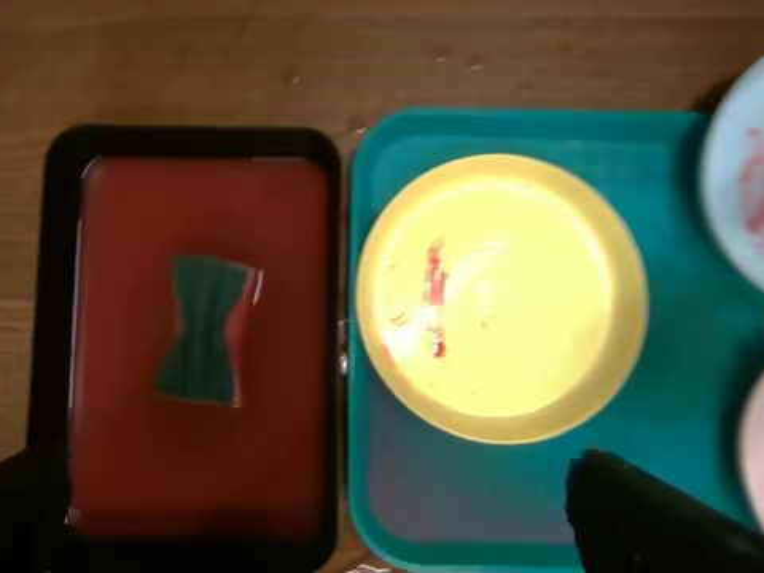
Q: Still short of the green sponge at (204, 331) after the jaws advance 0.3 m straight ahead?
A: No.
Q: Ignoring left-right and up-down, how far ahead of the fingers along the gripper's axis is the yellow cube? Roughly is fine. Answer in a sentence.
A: I can't see the yellow cube here.
